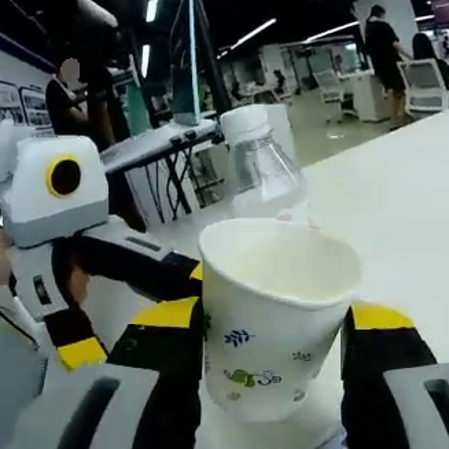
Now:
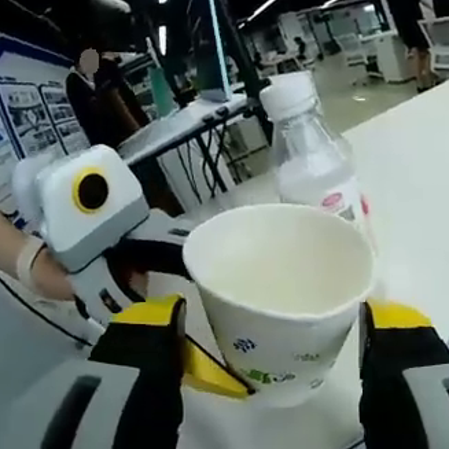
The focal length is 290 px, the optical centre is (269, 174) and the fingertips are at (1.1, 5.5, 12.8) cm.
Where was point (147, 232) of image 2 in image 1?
[104, 234]
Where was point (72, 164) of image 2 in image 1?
[53, 144]
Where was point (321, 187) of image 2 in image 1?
[272, 209]
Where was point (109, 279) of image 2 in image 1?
[48, 267]
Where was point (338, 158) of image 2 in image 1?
[291, 184]
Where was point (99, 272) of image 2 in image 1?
[42, 257]
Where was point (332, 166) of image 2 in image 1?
[284, 191]
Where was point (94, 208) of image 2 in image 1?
[62, 193]
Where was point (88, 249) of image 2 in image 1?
[43, 230]
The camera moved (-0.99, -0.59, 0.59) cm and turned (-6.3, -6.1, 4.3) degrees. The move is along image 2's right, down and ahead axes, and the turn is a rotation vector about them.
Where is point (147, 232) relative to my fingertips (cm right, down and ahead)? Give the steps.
In image 1: (104, 234)
Lens distortion: too large to triangulate
Estimated depth ≈ 18.5 cm
Right of the camera ≈ -8.4 cm
Down from the camera ≈ 4.0 cm
Offset = (right, down, depth) - fingertips = (-8.4, 4.0, 18.5) - (1.1, 5.5, 12.8) = (-9.5, -1.5, 5.7) cm
Between the fingers? no
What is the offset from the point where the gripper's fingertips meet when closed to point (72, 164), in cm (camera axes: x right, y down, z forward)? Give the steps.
In image 1: (53, 144)
Lens distortion: too large to triangulate
Estimated depth ≈ 14.5 cm
Right of the camera ≈ -11.9 cm
Down from the camera ≈ -0.7 cm
Offset = (right, down, depth) - fingertips = (-11.9, -0.7, 14.5) - (1.1, 5.5, 12.8) = (-13.0, -6.2, 1.7) cm
Between the fingers? no
